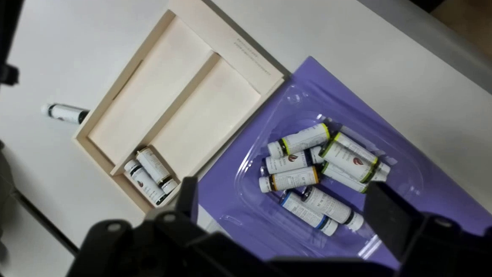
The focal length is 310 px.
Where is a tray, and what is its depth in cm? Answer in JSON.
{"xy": [205, 116], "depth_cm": 44.8}
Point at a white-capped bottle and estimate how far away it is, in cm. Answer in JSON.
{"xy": [329, 205], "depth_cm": 39.2}
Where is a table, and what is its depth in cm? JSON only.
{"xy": [78, 51], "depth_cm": 49.3}
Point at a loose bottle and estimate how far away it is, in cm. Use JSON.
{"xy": [65, 114], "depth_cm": 49.9}
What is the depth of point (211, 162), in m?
0.458
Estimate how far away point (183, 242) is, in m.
0.100
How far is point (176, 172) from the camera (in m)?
0.473
